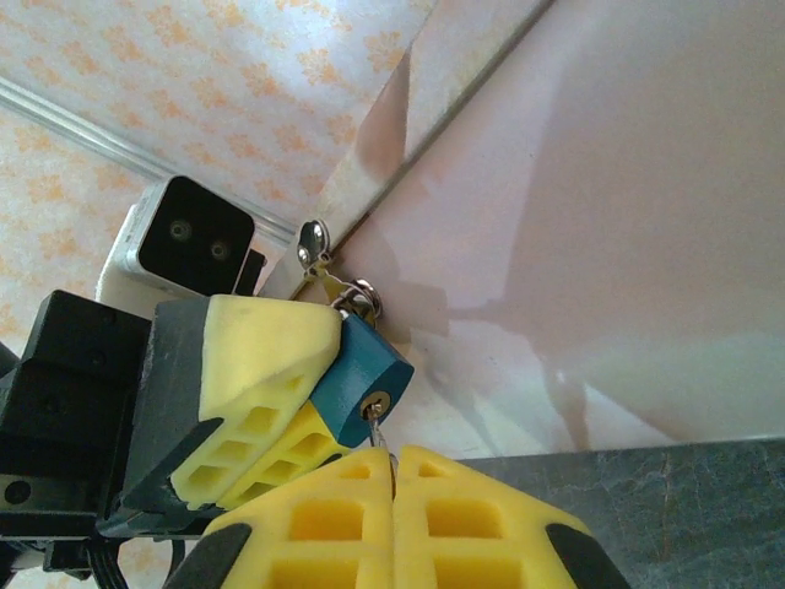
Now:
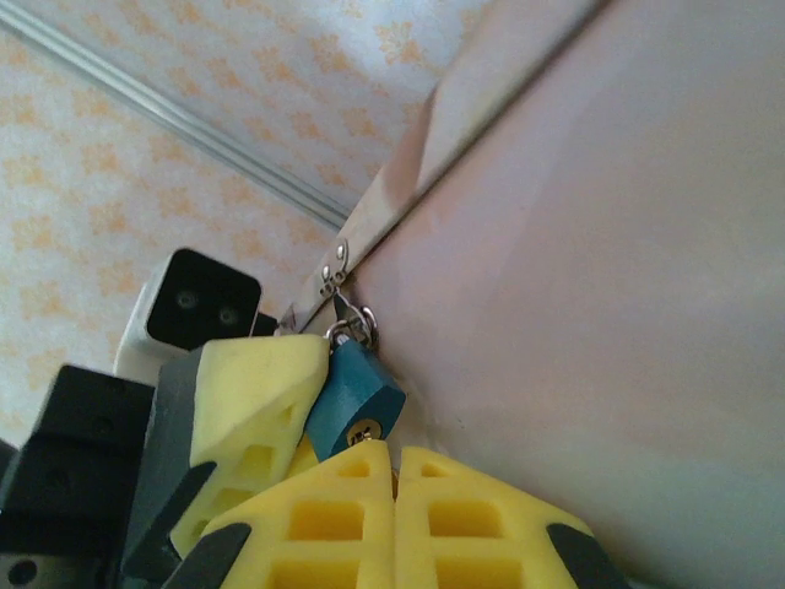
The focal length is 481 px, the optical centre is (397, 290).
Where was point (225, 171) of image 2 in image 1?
hidden
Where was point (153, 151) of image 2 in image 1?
[99, 180]
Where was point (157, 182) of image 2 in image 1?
[104, 207]
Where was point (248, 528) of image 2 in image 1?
on the gripper
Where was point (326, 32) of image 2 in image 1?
[256, 61]
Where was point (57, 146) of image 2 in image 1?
[2, 179]
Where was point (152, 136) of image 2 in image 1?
[96, 167]
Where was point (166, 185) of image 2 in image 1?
[113, 210]
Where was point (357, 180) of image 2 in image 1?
[293, 193]
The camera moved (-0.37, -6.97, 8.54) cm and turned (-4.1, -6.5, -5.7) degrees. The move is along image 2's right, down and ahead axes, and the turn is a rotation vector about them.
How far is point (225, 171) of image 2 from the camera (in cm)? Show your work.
Same point in image 1: hidden, so can't triangulate
Depth by eye ≈ 77.0 cm
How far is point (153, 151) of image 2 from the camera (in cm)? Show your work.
Same point in image 1: (99, 180)
Lens distortion: small
Corrected for the turn = (99, 180) rotated by (4.1, 6.5, 5.7) degrees = (178, 125)
Shift in y = 125 - 151 = -26 px
Pixels from centre = 125 - 290 = -165 px
Depth = (focal length · move down - pixels from centre · move ahead) / shift = (481 · (-6.97) - (-165) · 8.54) / (-26) = (-3352.57 - (-1409.1)) / (-26) = -1943.47 / (-26) = 74.7 cm
